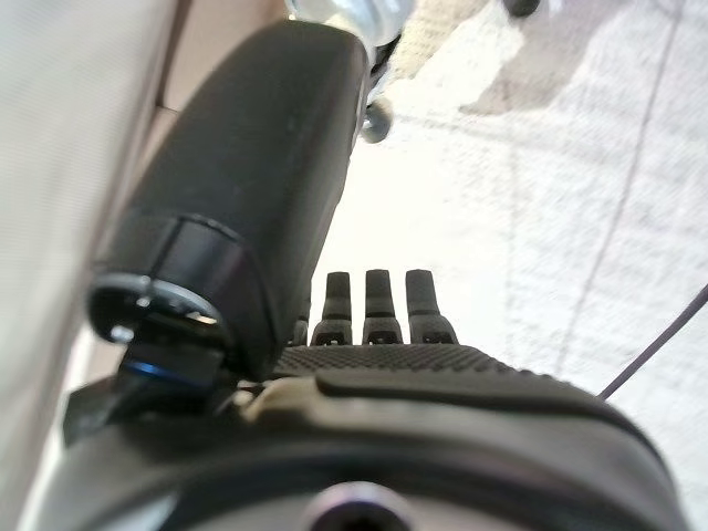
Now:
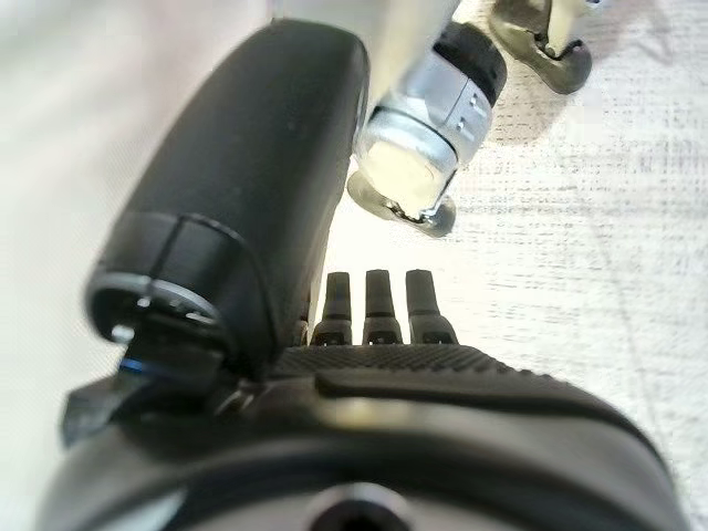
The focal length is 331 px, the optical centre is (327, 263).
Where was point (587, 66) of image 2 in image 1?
out of view
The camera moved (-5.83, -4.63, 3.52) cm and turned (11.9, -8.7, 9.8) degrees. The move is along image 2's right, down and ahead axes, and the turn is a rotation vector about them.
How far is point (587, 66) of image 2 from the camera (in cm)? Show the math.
Same point in image 1: out of view, so can't triangulate
Depth by eye: about 51.2 cm
